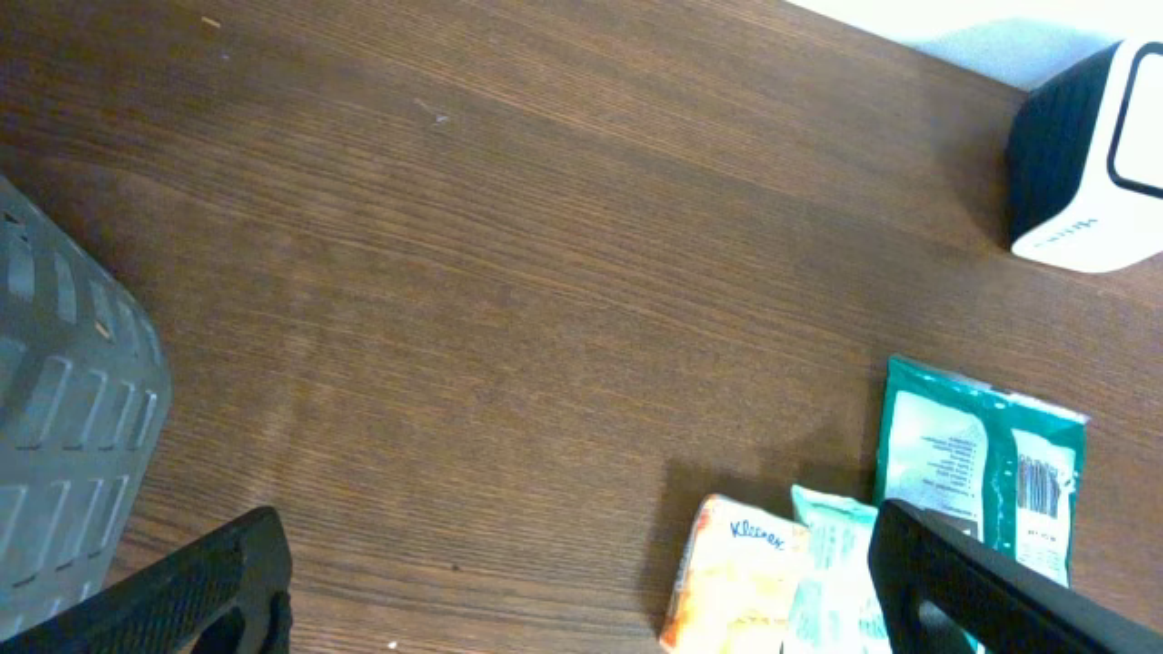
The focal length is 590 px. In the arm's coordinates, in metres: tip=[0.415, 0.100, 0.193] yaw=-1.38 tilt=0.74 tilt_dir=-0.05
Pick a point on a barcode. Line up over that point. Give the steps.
Barcode: at (1040, 491)
Where the gripper would land: (490, 502)
Offset right in the image ≈ 0.318 m
Offset up in the image ≈ 0.007 m
Image right, in the arm's axes = (cos(yaw), sin(yaw)) = (cos(-1.38), sin(-1.38)) = (0.190, -0.982)
Image up, in the arm's axes = (-sin(yaw), cos(yaw)) = (0.982, 0.190)
Move = offset right × image right + offset up × image up = 0.318 × (0.190, -0.982) + 0.007 × (0.982, 0.190) = (0.067, -0.311) m
Goal = tip + move = (0.415, 0.100) + (0.067, -0.311) = (0.482, -0.211) m
Distance to move = √(0.067² + (-0.311)²) = 0.318 m
Already lined up (within 0.02 m)? 0.318 ≥ 0.02, so no
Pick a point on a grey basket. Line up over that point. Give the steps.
Grey basket: at (86, 393)
Where the gripper would land: (490, 502)
Offset right in the image ≈ -0.137 m
Offset up in the image ≈ 0.035 m
Image right, in the arm's axes = (cos(yaw), sin(yaw)) = (cos(-1.38), sin(-1.38)) = (0.190, -0.982)
Image up, in the arm's axes = (-sin(yaw), cos(yaw)) = (0.982, 0.190)
Move = offset right × image right + offset up × image up = -0.137 × (0.190, -0.982) + 0.035 × (0.982, 0.190) = (0.008, 0.141) m
Goal = tip + move = (0.415, 0.100) + (0.008, 0.141) = (0.423, 0.241) m
Distance to move = √(0.008² + 0.141²) = 0.141 m
Already lined up (within 0.02 m)? 0.141 ≥ 0.02, so no
